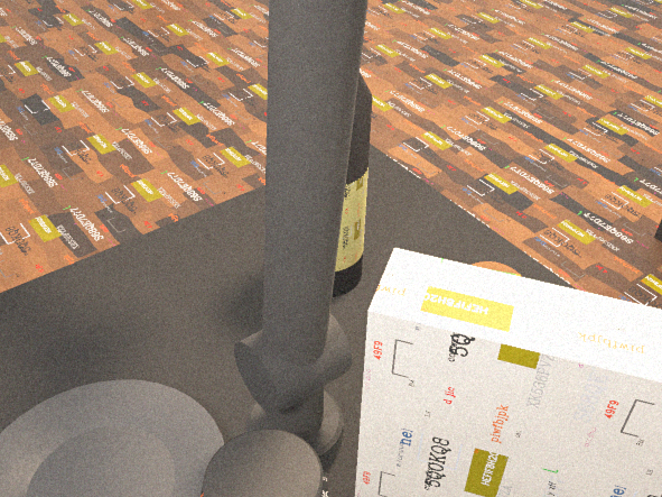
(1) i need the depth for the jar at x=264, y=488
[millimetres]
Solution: 505
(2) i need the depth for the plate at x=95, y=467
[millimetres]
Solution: 667
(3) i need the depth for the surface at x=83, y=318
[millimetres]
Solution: 809
